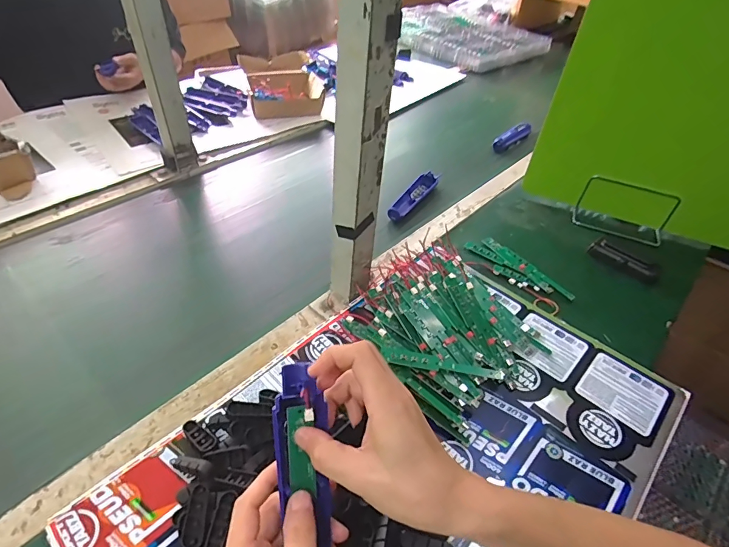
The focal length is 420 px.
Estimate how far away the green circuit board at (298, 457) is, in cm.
30.6
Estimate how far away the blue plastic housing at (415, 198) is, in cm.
78.0
